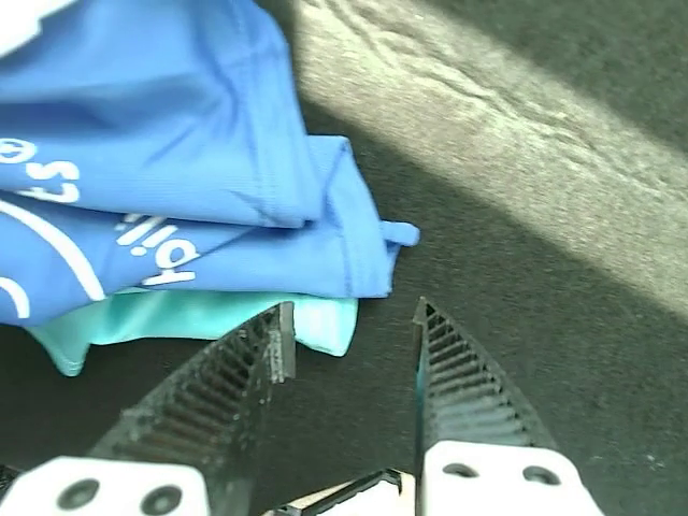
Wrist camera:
Q: camera to point (553, 66) distance pls
A: 21.9 cm.
Q: camera to point (679, 261) distance pls
A: 24.3 cm.
Q: camera to point (645, 123) distance pls
A: 22.5 cm.
